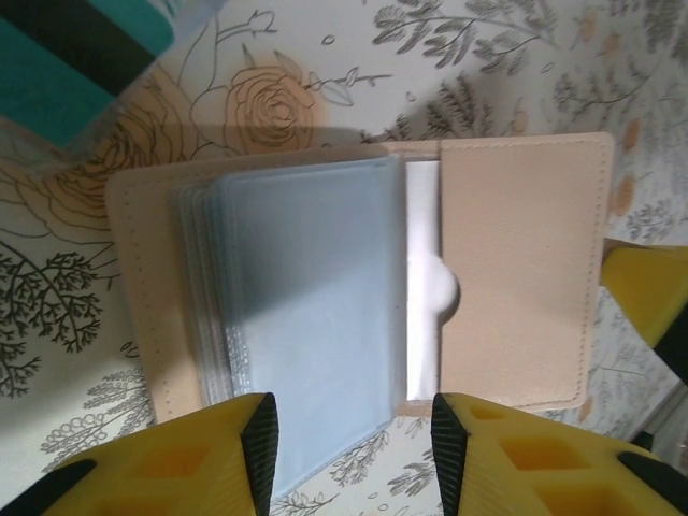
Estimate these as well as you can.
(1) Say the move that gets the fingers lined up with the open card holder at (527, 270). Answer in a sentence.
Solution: Jog 6.0 centimetres to the right and 0.5 centimetres up.
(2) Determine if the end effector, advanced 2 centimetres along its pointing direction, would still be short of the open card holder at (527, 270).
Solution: yes
